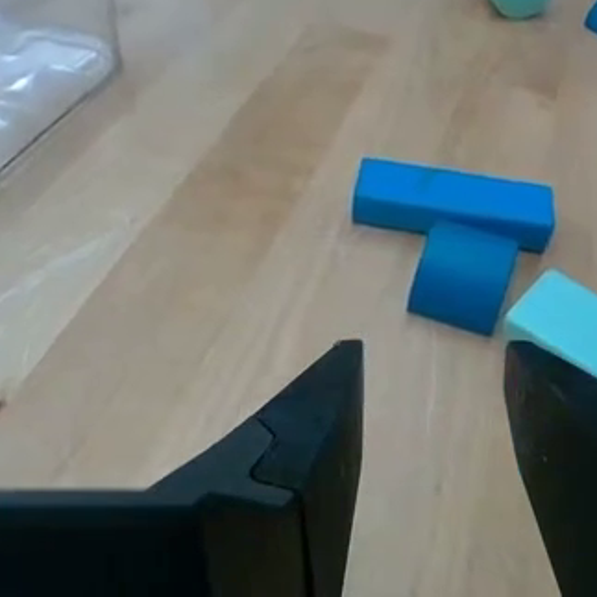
After a 180-degree roll of the camera about its lens axis, is the blue block @ <409, 196> pictured to the left or right of the teal block @ <564, 318>?
Answer:
right
Which edge should a side-to-side scan start from, left or right, if the blue block @ <409, 196> is meant to come ahead of the teal block @ <564, 318>?
Answer:
left
Suppose the image were accidentally flipped top-to-bottom. On which side of centre would the blue cube @ <470, 255> then be, left or right?
Answer:
right
